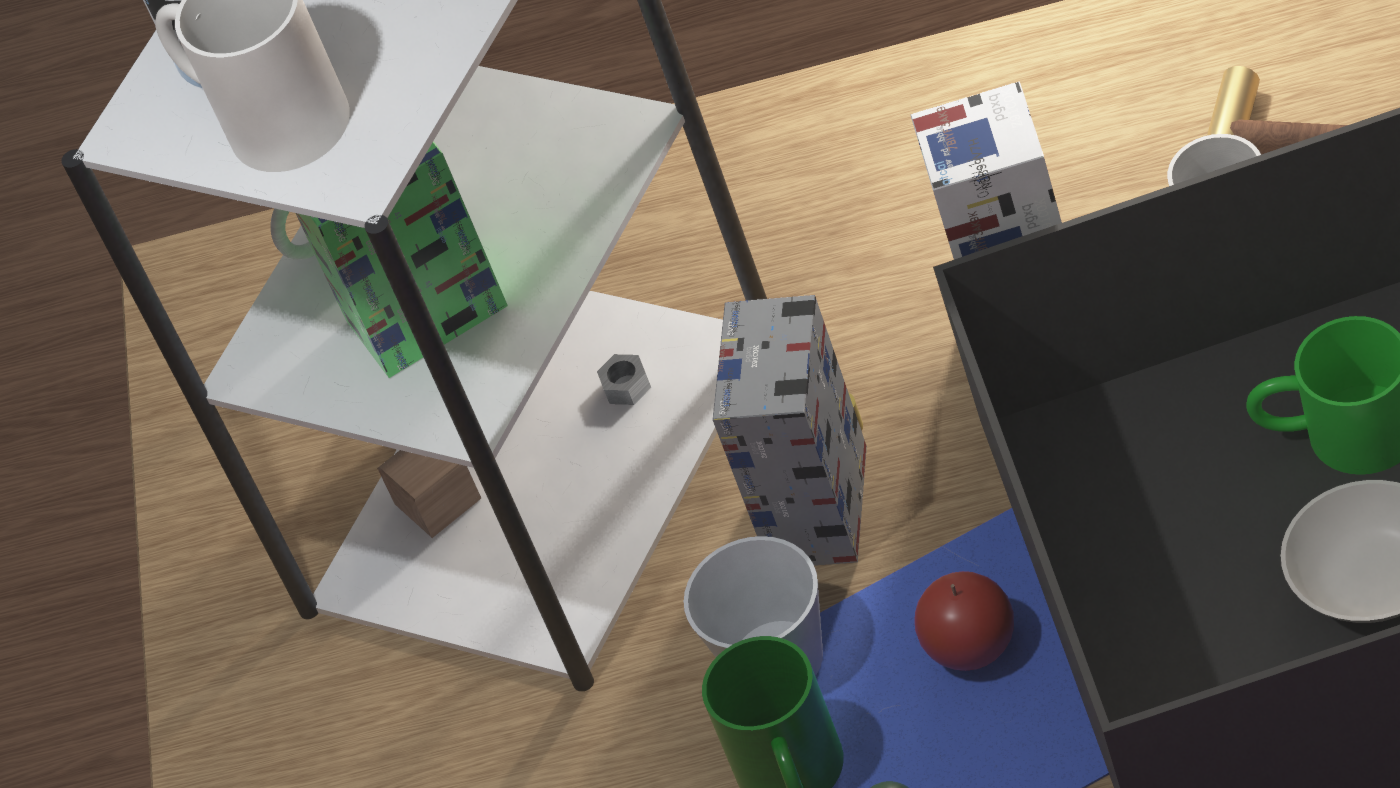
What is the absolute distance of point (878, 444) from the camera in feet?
10.233

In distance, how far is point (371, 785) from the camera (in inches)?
119.72

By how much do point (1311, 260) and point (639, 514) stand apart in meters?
0.496

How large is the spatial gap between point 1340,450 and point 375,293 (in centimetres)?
65.3

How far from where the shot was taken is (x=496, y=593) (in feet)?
10.200

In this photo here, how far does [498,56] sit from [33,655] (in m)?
0.816

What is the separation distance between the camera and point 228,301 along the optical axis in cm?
334.9

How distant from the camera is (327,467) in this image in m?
3.226

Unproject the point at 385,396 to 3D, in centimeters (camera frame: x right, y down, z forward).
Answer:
(-20.5, 0.2, 292.0)

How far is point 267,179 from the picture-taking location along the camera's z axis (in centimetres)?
272.5

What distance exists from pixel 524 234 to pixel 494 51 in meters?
1.688

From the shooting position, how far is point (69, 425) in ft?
14.645

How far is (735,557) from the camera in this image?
118.00 inches

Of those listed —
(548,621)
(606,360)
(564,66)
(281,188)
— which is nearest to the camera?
(281,188)

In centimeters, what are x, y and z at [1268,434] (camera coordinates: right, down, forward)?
(38.6, 2.7, 304.1)

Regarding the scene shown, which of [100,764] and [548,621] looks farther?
[100,764]
